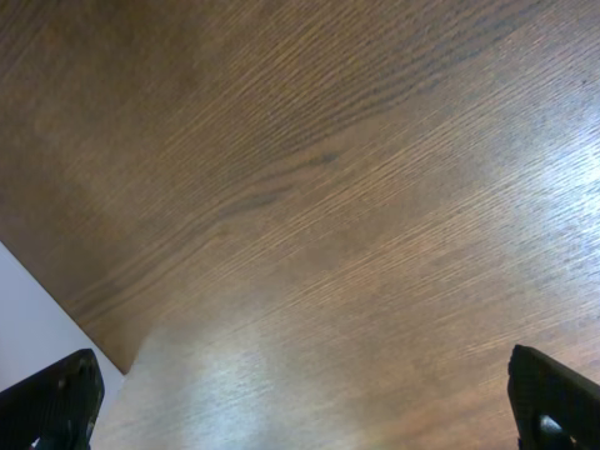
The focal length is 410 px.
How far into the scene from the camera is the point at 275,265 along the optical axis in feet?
0.984

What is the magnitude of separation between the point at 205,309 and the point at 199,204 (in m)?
0.095

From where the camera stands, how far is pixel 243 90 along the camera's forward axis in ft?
0.805

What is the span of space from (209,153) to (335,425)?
270 millimetres

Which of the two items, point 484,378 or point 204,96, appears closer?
point 204,96

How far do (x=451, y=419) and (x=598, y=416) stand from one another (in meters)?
0.320

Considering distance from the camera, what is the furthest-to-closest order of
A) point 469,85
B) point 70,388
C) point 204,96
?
point 204,96 → point 469,85 → point 70,388

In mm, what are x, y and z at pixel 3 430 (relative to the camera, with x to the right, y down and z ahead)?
(-48, 33, 65)

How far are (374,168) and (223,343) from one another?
19.7 cm

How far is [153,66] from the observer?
24.6cm

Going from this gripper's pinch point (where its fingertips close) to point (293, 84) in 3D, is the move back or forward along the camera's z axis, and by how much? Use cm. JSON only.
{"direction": "forward", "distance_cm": 14.5}

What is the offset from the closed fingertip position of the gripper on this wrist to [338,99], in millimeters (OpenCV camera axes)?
(24, -109, 145)

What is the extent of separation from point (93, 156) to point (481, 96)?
0.254 m

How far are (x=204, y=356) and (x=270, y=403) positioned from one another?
2.98 inches

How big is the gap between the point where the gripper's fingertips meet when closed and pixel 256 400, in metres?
0.307

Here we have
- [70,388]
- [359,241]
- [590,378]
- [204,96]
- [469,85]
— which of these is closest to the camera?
[70,388]

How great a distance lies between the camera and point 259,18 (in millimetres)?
226

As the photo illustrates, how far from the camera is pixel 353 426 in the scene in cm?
36.9

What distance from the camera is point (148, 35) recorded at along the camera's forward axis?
23.8 centimetres

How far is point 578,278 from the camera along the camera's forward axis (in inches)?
10.64

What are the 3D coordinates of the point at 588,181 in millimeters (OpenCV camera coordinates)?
(172, -26, 241)

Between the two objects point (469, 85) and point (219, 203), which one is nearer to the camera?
point (469, 85)

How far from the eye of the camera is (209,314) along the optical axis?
0.332 meters

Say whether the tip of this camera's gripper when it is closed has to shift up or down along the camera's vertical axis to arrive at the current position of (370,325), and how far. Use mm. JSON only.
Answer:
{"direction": "down", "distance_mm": 43}

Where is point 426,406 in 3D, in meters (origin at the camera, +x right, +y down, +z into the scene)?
(0.108, 0.155, 0.345)

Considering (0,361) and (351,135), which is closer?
(351,135)

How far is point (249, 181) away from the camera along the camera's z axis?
27.2 cm
